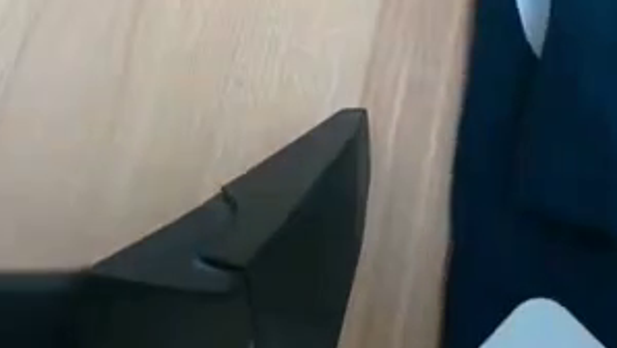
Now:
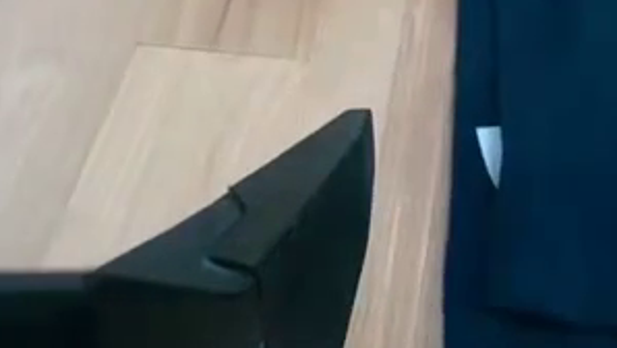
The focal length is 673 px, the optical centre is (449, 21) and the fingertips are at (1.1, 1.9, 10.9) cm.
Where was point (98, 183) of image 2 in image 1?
out of view
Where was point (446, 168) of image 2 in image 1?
[468, 26]
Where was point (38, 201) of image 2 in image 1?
out of view
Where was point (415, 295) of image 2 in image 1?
[420, 194]
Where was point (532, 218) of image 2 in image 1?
[580, 111]
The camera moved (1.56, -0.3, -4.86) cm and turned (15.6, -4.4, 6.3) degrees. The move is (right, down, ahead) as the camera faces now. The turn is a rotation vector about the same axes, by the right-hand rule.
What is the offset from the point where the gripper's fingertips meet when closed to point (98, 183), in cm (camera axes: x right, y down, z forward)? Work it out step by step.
In image 1: out of view, so can't triangulate
Estimated depth ≈ 15.5 cm
Right of the camera = (x - centre x) × depth / focal length = (98 - 449) × 15.5 / 673 = -8.1 cm
Down from the camera = (y - centre y) × depth / focal length = (183 - 21) × 15.5 / 673 = 3.7 cm
From the fingertips = (right, down, depth) - fingertips = (-8.1, 3.7, 15.5) - (1.1, 1.9, 10.9) = (-9.2, 1.8, 4.6) cm
Between the fingers? no
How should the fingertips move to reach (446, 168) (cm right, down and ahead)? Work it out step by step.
In image 1: (468, 26)
Lens distortion: small
Without the rotation = (468, 26) rotated by (-15.6, 4.4, -6.3) degrees = (533, 209)
Shift in x = 533 - 446 = 87 px
Pixels from centre = 533 - 449 = 84 px
Depth = (focal length × move right - pixels from centre × move ahead) / shift = (673 × 1.56 - 84 × (-4.86)) / 87 = (1049.88 - (-408.24)) / 87 = 1458.12 / 87 = 16.8 cm
Right of the camera = (x - centre x) × depth / focal length = (446 - 449) × 16.8 / 673 = -0.1 cm
Down from the camera = (y - centre y) × depth / focal length = (168 - 21) × 16.8 / 673 = 3.7 cm
From the fingertips = (right, down, depth) - fingertips = (-0.1, 3.7, 16.8) - (1.1, 1.9, 10.9) = (-1.2, 1.8, 5.9) cm
Between the fingers? no
